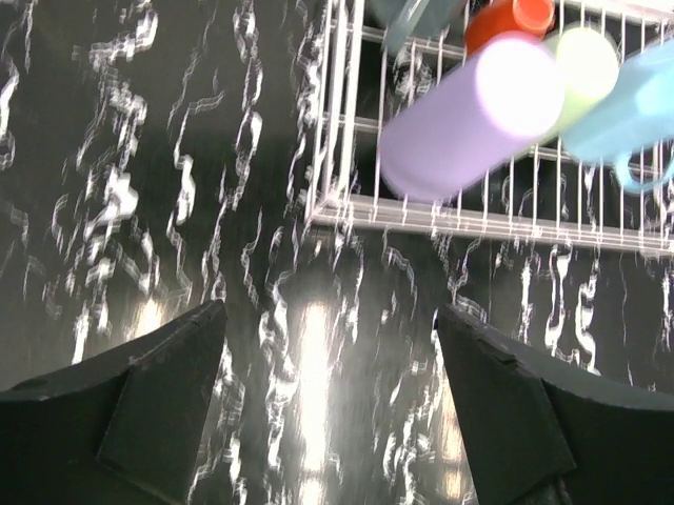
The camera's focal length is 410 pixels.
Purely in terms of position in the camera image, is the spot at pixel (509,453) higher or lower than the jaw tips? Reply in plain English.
The spot at pixel (509,453) is lower in the camera image.
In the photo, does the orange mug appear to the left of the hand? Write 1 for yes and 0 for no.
0
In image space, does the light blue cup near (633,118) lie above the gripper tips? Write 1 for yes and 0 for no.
1.
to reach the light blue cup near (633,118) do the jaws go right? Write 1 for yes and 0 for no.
1
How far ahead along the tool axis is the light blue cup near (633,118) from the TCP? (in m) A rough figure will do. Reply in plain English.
The forward offset of the light blue cup near (633,118) from the gripper's fingertips along the gripper's axis is 0.22 m.
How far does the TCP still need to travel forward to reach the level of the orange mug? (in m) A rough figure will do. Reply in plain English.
Only counting the approach direction, the orange mug is forward of the fingertip plane by 0.28 m.
